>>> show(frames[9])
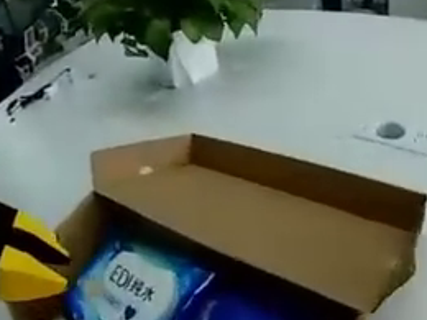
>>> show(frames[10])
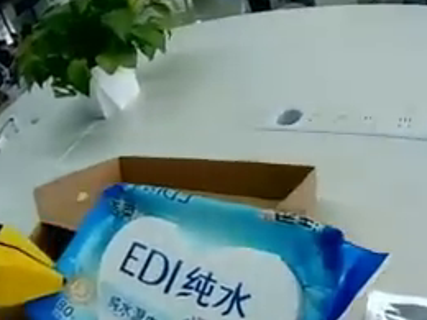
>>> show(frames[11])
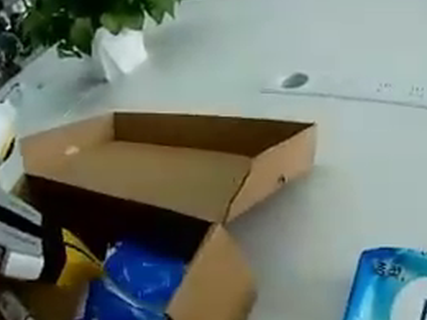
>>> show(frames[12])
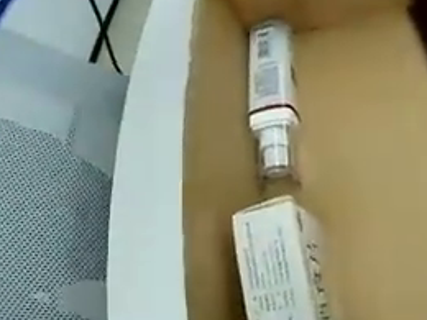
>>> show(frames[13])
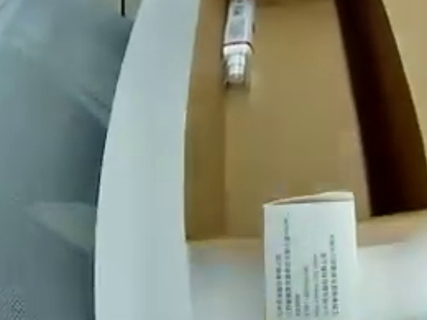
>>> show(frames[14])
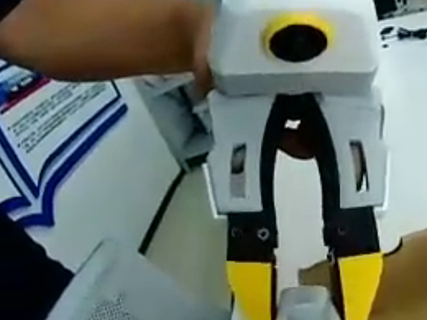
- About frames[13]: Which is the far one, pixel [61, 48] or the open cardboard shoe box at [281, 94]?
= pixel [61, 48]
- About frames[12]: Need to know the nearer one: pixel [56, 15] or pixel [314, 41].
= pixel [314, 41]
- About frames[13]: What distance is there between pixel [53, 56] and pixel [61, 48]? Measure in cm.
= 1.5
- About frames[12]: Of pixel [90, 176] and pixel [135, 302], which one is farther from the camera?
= pixel [90, 176]
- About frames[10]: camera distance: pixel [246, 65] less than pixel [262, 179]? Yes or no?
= no
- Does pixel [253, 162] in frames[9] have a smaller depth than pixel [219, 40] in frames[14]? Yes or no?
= no
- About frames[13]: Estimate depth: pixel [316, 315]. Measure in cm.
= 8.4
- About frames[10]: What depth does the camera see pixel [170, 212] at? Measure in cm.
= 17.9
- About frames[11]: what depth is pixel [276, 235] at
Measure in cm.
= 28.8
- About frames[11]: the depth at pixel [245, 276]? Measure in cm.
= 22.8
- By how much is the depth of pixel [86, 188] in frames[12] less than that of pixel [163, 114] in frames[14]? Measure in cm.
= 226.6
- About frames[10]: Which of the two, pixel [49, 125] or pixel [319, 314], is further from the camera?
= pixel [49, 125]
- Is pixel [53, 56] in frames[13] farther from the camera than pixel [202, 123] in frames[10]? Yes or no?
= no
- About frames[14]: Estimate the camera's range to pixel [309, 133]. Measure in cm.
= 18.1
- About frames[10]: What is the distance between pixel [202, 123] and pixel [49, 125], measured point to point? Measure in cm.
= 61.4
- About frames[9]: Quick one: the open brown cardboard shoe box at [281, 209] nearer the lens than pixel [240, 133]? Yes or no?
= yes
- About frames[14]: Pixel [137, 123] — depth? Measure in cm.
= 227.8
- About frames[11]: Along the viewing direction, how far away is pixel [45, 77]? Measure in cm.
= 113.9
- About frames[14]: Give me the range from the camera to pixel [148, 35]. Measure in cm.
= 26.2
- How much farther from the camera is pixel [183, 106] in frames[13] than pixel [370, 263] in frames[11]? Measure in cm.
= 16.4
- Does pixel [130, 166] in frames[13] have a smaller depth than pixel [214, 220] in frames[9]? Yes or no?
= no
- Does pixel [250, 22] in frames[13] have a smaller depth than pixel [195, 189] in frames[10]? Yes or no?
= yes
